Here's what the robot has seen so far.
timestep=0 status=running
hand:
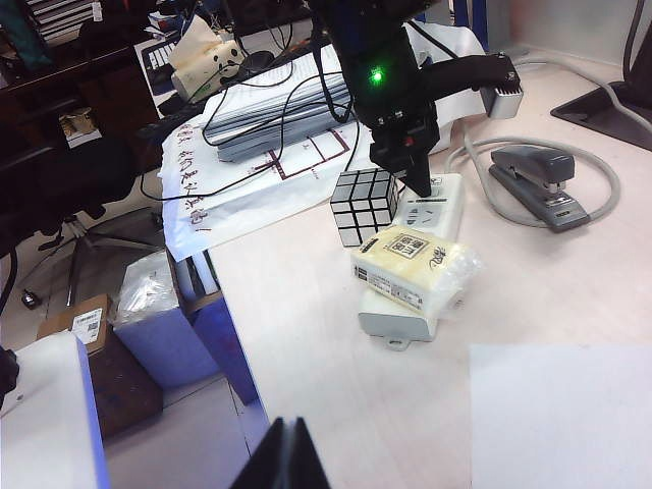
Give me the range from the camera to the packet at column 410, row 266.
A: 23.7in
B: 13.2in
B
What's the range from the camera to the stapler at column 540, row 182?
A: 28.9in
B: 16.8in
B
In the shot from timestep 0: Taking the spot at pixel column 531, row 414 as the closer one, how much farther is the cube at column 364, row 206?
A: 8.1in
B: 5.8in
B
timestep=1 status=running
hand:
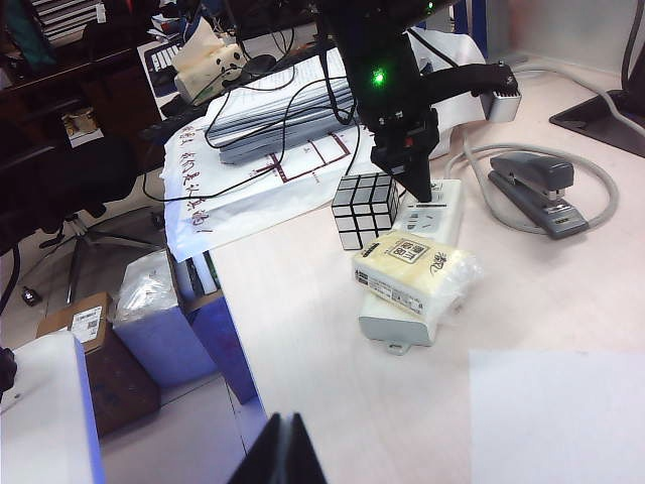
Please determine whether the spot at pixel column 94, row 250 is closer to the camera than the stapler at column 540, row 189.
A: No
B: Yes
A
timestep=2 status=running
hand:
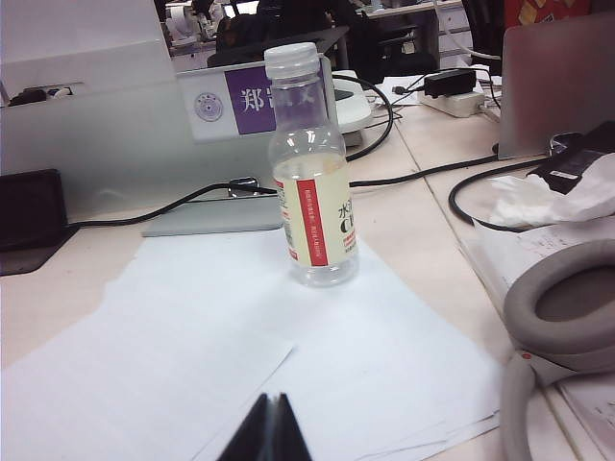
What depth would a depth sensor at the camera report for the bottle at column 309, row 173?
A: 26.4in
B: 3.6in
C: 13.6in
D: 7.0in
C
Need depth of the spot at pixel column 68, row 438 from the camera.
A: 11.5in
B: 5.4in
A
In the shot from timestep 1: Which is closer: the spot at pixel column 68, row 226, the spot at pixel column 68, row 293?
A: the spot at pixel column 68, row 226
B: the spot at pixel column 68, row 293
B
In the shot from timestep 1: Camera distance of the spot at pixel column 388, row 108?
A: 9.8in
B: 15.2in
B
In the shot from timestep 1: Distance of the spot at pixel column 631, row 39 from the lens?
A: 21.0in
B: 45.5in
A
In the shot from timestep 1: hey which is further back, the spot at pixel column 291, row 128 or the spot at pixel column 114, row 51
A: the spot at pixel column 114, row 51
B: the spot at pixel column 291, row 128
A
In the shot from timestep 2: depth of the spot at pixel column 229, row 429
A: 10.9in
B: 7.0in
A
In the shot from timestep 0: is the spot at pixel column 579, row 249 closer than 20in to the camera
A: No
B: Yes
B
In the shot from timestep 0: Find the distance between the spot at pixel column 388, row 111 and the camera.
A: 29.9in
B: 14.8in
B
